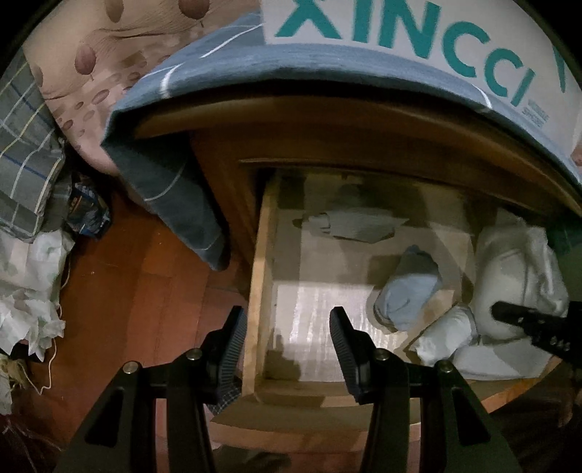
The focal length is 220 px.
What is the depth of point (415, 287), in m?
0.202
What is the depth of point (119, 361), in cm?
44.5
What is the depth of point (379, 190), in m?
0.309
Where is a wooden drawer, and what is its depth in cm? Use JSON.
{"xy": [260, 276], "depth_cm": 19.4}
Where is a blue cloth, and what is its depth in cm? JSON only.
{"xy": [254, 73], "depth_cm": 5.7}
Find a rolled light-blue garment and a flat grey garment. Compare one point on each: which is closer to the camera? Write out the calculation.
Rolled light-blue garment: pixel (407, 287), depth: about 20.8 cm
Flat grey garment: pixel (353, 226), depth: about 24.8 cm
Comparison: 20.8 < 24.8
Closer to the camera: rolled light-blue garment
